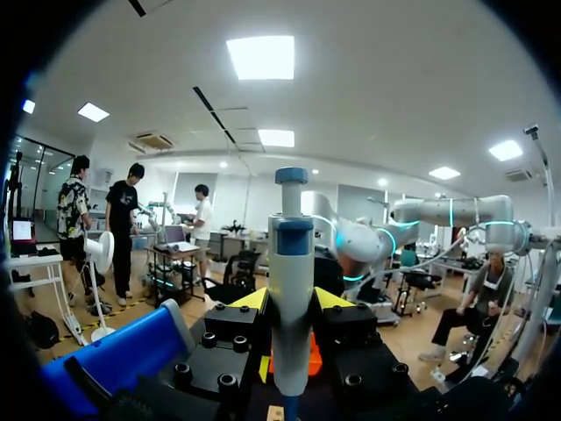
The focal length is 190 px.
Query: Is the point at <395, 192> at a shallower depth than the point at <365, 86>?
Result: nope
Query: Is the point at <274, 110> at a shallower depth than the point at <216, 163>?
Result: yep
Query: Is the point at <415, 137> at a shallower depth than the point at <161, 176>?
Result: yep
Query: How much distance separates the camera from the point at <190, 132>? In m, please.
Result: 2.79 metres from the camera.
